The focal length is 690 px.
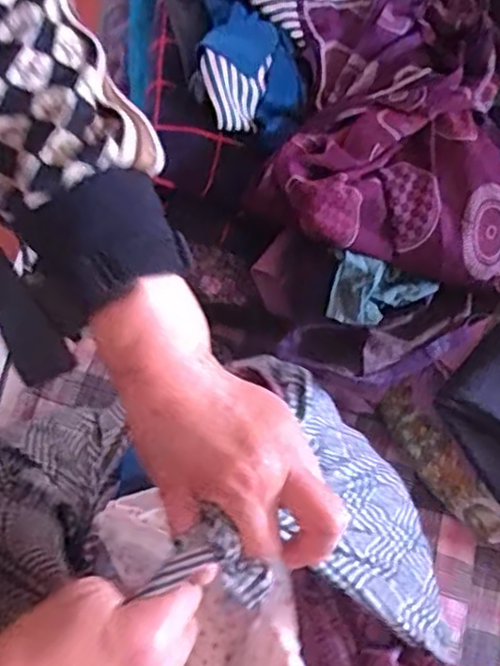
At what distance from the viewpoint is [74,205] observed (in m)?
0.342

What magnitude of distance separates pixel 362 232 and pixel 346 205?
3.0cm

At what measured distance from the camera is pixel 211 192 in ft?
2.254

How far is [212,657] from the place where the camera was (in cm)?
48.1

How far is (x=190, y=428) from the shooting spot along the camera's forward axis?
1.128 ft

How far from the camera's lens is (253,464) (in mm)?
334

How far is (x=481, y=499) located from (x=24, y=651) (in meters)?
0.506

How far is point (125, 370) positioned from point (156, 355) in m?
0.018

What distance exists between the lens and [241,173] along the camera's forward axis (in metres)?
0.680

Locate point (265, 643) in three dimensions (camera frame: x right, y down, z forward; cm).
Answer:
(1.1, 20.1, 42.8)

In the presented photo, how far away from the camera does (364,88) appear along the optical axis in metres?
0.700

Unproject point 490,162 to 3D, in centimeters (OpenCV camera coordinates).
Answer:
(23.4, -16.2, 67.3)

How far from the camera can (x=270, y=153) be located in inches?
26.47

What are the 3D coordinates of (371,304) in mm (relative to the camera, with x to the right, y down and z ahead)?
(117, -25, 654)

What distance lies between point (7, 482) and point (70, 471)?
0.047 m

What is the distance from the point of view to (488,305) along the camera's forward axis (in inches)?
26.69
